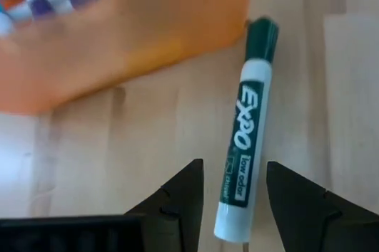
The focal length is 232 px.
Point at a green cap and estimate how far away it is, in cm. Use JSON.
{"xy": [261, 41], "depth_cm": 12.8}
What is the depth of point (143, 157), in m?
0.140
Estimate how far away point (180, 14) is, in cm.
11.1
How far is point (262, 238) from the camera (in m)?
0.121
